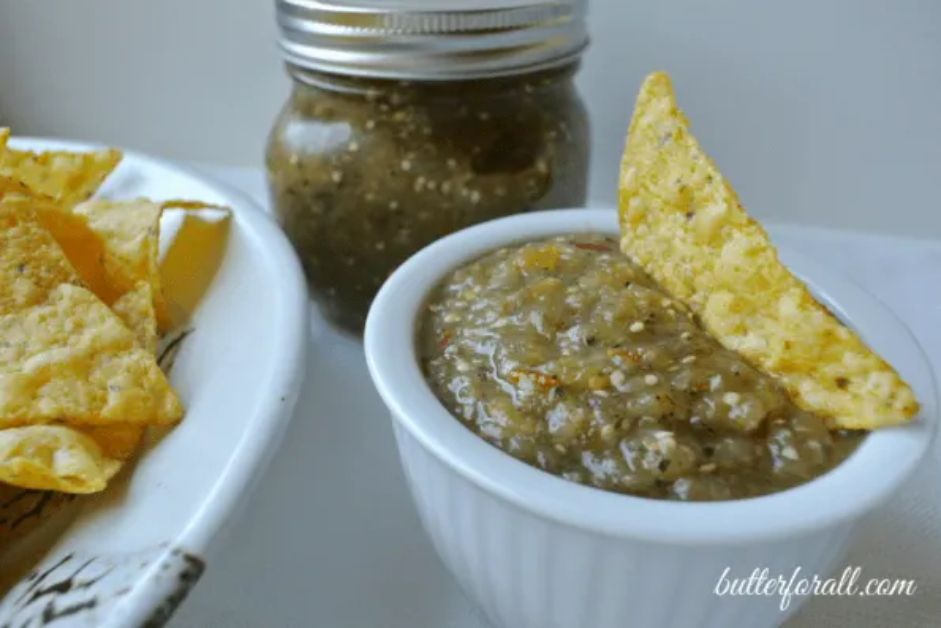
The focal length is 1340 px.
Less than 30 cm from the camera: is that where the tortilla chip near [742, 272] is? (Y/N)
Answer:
Y
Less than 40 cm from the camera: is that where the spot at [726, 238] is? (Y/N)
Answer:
Y
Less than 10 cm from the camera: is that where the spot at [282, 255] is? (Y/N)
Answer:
N
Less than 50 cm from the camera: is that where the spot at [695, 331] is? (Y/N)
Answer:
Y
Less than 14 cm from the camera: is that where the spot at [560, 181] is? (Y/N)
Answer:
N
